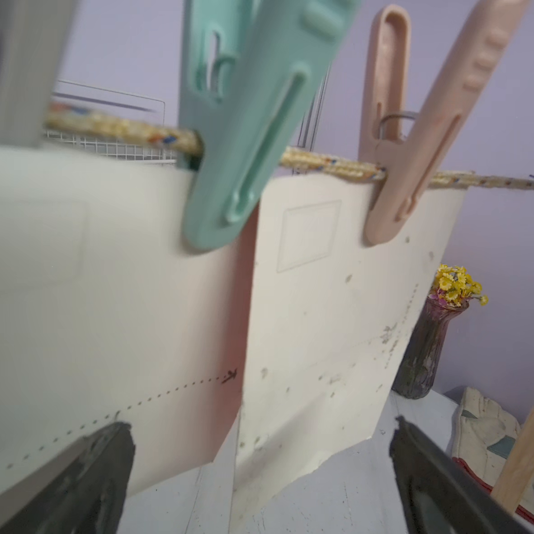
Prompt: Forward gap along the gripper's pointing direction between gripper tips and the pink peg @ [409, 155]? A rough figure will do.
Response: 2 cm

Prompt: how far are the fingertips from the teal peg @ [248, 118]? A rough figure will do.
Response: 9 cm

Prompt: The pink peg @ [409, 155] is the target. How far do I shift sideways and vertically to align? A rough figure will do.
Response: 4 cm to the right, 8 cm up

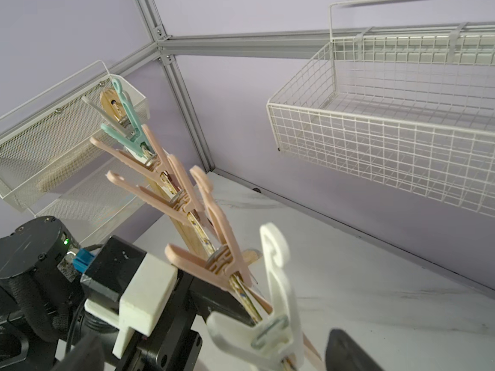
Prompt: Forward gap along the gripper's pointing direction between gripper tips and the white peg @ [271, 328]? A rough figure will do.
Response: 2 cm

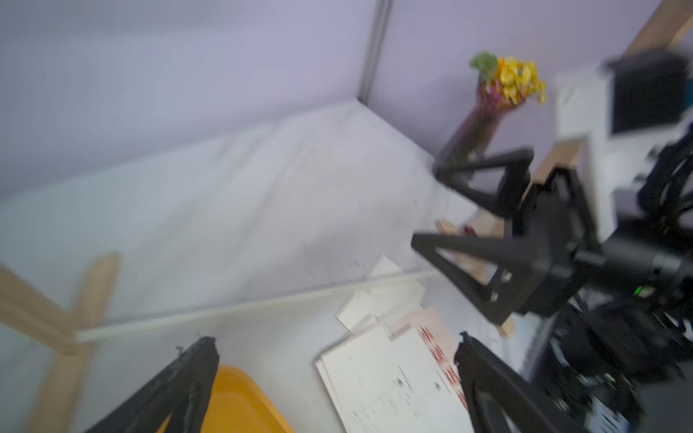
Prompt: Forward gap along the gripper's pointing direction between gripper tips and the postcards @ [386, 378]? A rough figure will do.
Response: 14 cm

